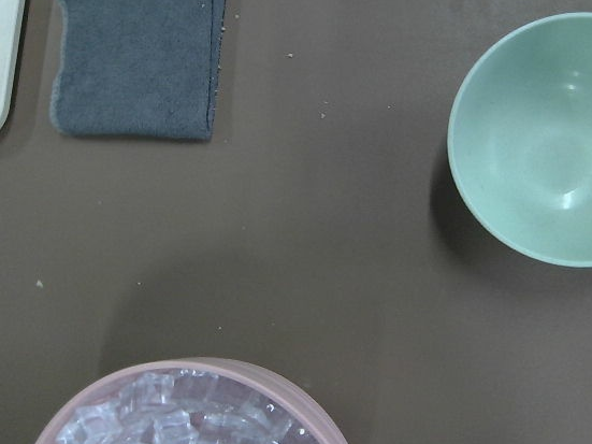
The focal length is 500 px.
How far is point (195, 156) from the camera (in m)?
0.363
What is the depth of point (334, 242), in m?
0.341
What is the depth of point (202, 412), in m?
0.294
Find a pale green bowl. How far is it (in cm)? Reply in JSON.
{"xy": [569, 120], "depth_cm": 31.2}
